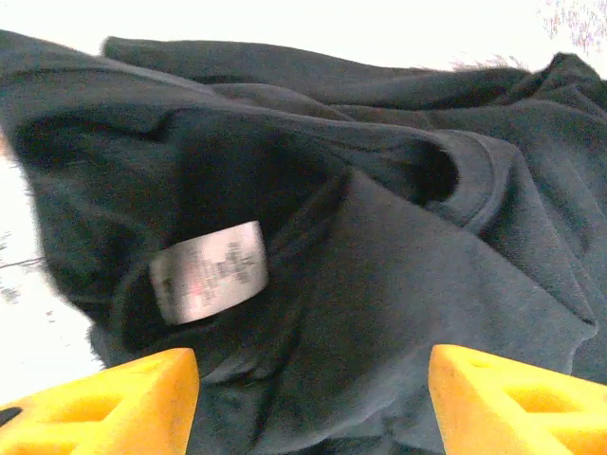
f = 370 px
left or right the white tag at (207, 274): Left.
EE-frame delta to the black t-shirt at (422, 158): Right 2 inches; up 1 inch; forward 3 inches.
